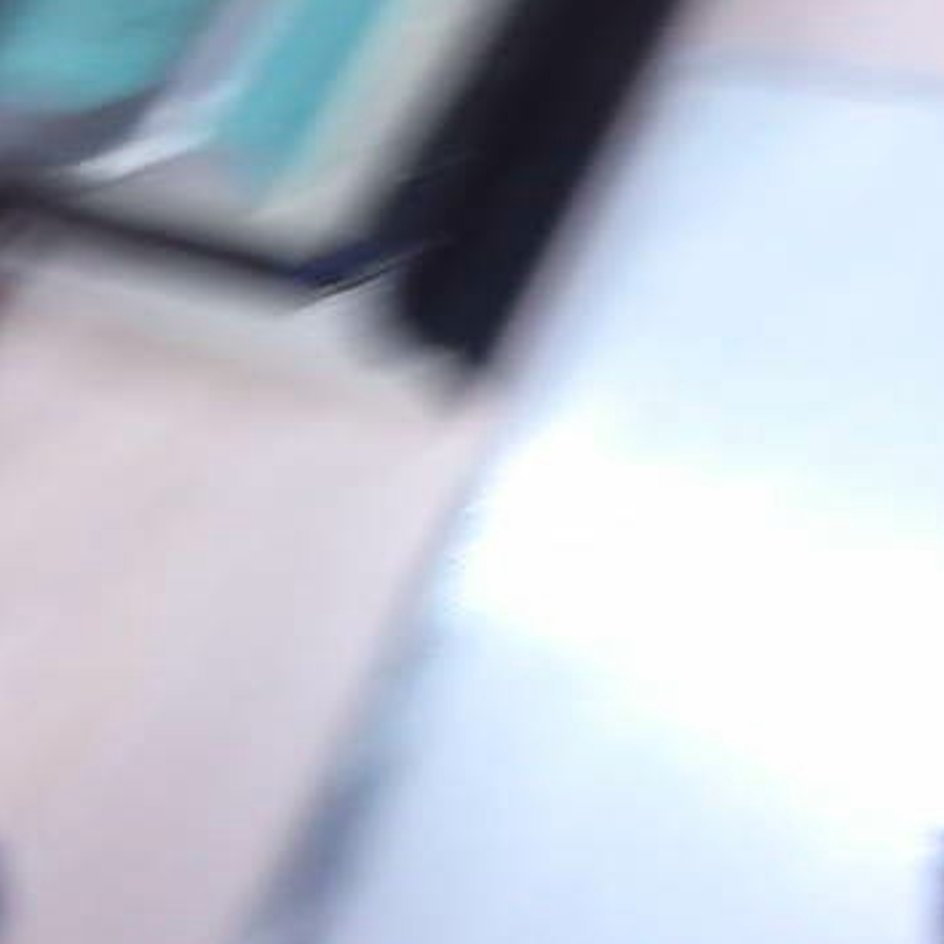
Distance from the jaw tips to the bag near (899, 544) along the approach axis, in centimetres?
17 centimetres.
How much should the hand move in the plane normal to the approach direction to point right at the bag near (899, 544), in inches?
Right by 3 inches, down by 4 inches.
